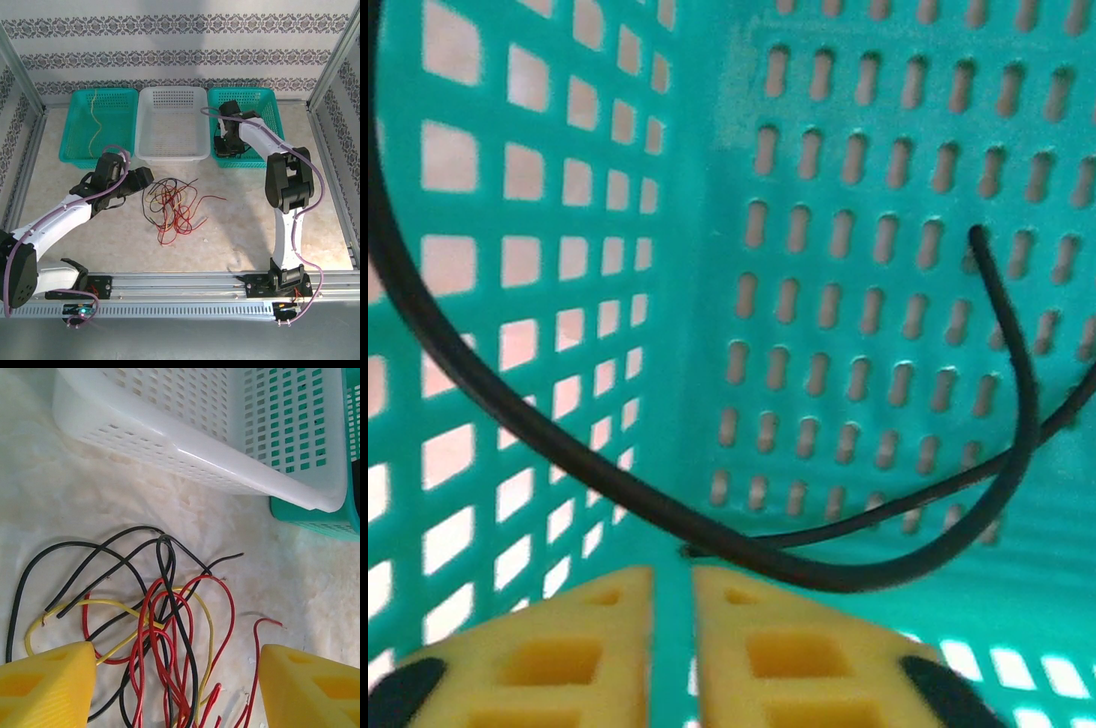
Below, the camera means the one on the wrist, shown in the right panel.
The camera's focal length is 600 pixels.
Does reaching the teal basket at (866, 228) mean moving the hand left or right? right
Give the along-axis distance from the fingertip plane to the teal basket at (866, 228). about 8.0 centimeters
